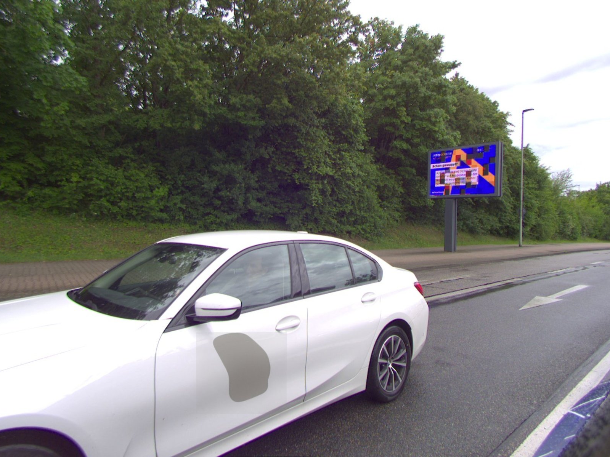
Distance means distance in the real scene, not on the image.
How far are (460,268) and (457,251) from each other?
8002mm

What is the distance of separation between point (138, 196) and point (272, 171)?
6.50 m

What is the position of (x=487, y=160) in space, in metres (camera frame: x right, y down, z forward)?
(9.58, -3.47, 20.75)

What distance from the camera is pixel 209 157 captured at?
54.9 ft

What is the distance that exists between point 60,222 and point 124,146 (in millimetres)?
4850

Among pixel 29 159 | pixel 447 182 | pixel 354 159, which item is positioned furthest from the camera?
pixel 447 182

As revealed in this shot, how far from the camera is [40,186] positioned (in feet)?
47.9

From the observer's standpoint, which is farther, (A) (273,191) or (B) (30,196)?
(A) (273,191)

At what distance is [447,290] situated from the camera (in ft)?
31.1

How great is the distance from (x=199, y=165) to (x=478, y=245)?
20525 mm

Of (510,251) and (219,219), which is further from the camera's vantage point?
(510,251)

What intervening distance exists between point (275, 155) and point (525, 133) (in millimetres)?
22341

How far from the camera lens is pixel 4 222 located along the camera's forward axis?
42.9 feet

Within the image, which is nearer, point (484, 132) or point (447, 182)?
point (447, 182)

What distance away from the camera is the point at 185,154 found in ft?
54.5

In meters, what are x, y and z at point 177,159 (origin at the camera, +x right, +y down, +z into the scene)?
(-5.68, -2.95, 16.44)

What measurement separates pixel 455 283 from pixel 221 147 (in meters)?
13.3

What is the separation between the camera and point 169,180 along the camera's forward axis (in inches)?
659

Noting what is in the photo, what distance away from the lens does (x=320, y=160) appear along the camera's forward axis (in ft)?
59.5

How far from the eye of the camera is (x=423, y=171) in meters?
31.2

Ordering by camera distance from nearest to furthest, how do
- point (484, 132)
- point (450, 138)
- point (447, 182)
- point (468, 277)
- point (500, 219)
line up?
point (468, 277) → point (447, 182) → point (450, 138) → point (484, 132) → point (500, 219)

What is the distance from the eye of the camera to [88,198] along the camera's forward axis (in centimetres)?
1442

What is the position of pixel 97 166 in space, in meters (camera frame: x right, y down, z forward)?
(-8.39, -2.39, 14.64)
